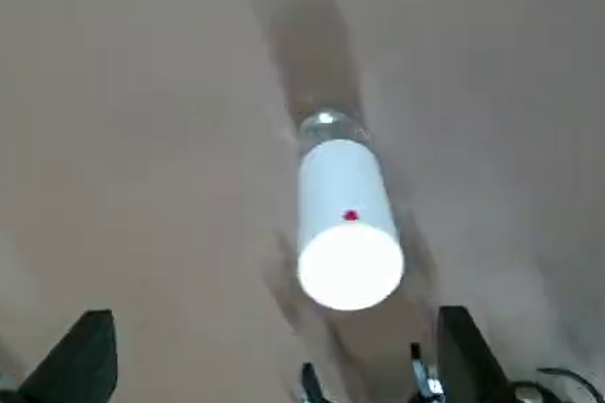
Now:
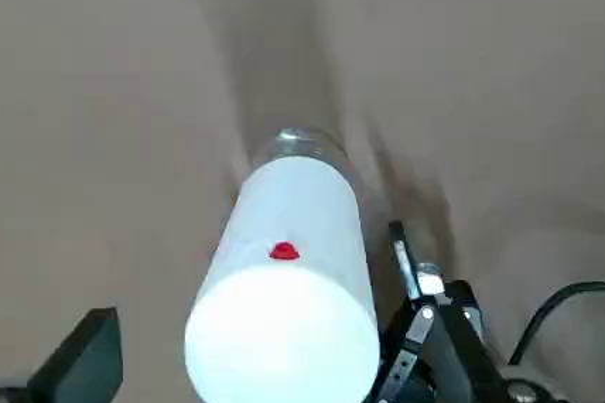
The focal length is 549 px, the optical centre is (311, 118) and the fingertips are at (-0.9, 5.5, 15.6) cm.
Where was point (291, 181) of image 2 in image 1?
[341, 160]
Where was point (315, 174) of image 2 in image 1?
[354, 153]
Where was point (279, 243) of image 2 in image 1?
[347, 210]
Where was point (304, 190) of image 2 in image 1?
[350, 166]
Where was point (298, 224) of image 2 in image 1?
[353, 194]
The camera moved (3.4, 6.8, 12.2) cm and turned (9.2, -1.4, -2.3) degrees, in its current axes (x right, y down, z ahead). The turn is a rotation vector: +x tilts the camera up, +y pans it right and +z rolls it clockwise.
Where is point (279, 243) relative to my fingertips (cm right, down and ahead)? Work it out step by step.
Match in image 1: (347, 210)
Lens distortion: small
Without the rotation = (347, 210) rotated by (-9.2, 1.4, 2.3) degrees = (357, 306)
Parallax in x = 357 - 279 = 78 px
Pixels from centre = 357 - 311 = 46 px
Depth = (focal length · move right - pixels from centre · move ahead) / parallax = (549 · 3.4 - 46 · 12.2) / 78 = (1866.6 - 561.2) / 78 = 1305.4 / 78 = 16.7 cm
Right of the camera = (x - centre x) · depth / focal length = (279 - 311) · 16.7 / 549 = -1.0 cm
Down from the camera = (y - centre y) · depth / focal length = (243 - 118) · 16.7 / 549 = 3.8 cm
From the fingertips = (right, down, depth) - fingertips = (-1.0, 3.8, 16.7) - (-0.9, 5.5, 15.6) = (-0.1, -1.7, 1.1) cm
Would the fingertips close on that exact spot? maybe
